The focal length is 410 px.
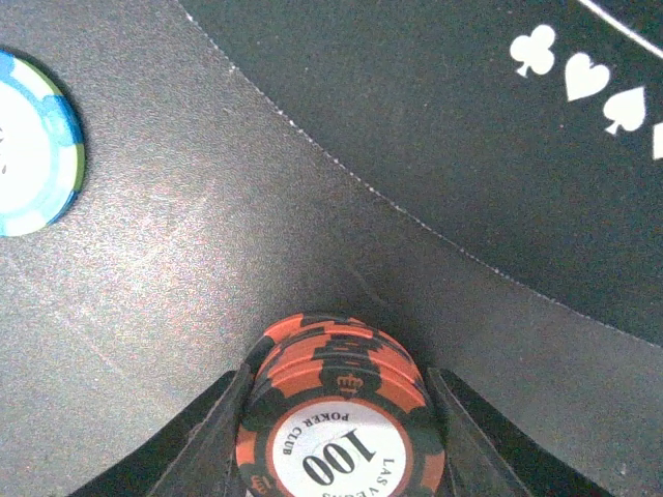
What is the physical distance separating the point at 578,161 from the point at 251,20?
7.1cm

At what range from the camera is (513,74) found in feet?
0.256

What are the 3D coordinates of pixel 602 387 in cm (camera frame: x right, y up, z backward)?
(6.6, -3.3, -9.6)

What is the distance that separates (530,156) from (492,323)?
0.125 ft

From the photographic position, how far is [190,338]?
3.89 inches

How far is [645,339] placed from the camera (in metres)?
0.090

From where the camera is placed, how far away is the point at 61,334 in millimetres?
100

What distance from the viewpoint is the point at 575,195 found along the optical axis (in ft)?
0.273

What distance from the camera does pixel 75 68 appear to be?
0.276ft

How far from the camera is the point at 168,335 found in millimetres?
99

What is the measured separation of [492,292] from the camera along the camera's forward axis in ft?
0.301

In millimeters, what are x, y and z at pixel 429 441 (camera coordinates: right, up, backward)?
(19, -36, -75)

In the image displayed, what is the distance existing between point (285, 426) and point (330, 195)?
4.7cm

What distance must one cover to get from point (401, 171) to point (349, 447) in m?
0.055

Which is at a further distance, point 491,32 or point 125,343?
point 125,343

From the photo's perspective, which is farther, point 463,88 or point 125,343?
point 125,343
